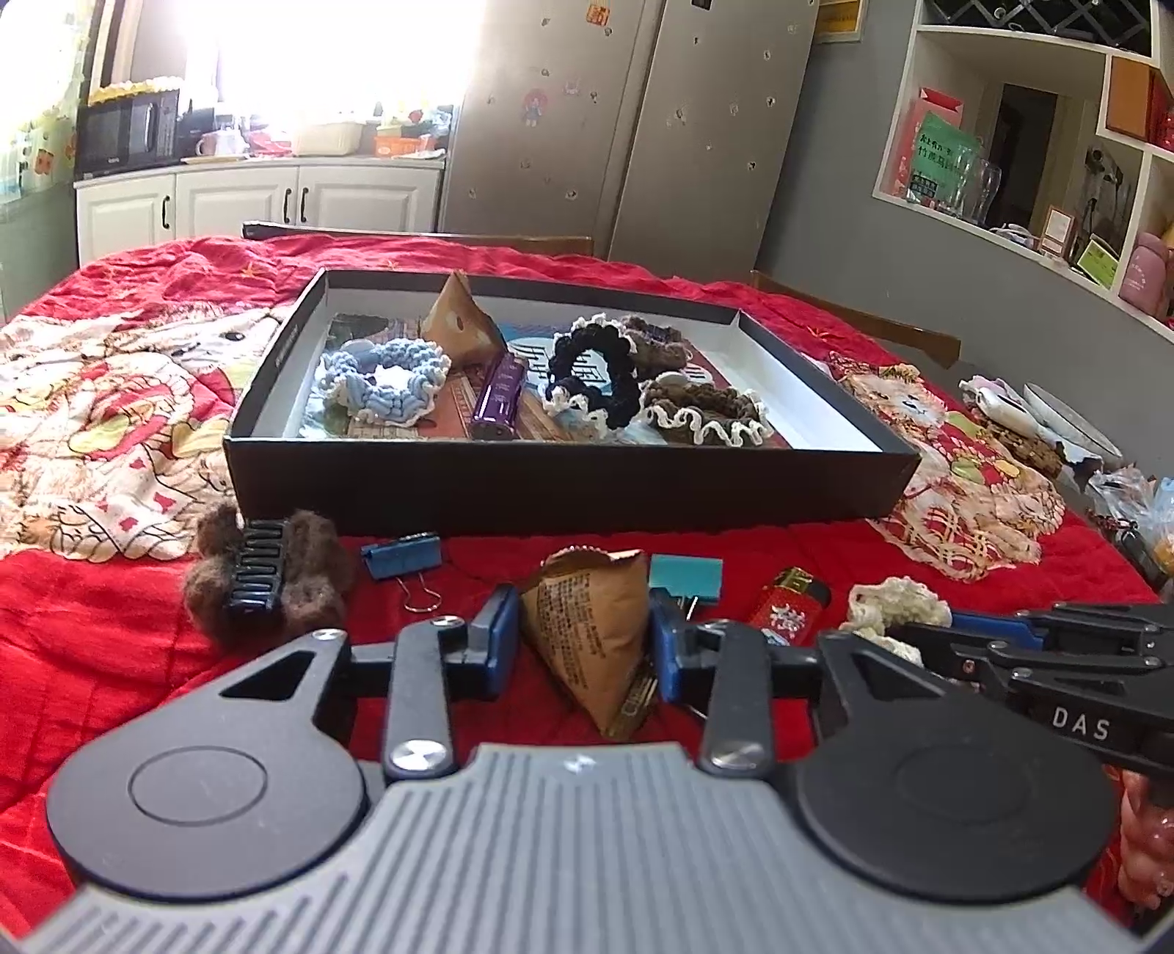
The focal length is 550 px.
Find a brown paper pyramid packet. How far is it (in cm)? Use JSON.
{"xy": [585, 604], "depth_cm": 13.4}
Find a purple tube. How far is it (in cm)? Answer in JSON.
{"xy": [495, 412], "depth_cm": 24.6}
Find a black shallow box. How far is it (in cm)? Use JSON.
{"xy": [841, 468], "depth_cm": 23.5}
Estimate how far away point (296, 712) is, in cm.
6.4
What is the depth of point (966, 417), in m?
0.45
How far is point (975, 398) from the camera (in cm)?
55.4
